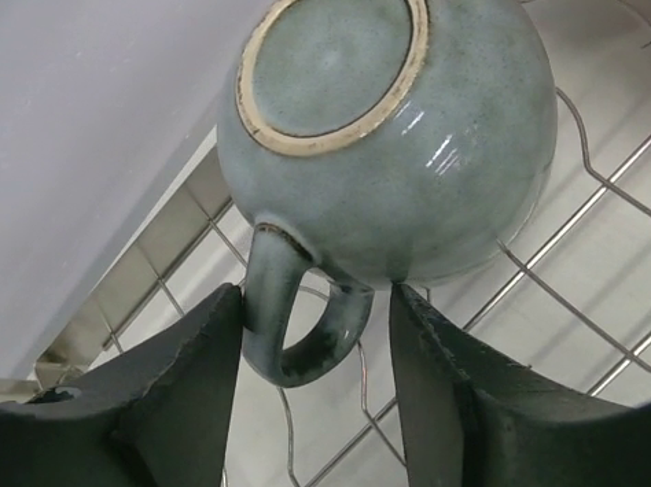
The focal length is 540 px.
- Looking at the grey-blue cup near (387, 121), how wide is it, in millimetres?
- 84 mm.
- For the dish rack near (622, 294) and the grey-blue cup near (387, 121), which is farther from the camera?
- The dish rack.
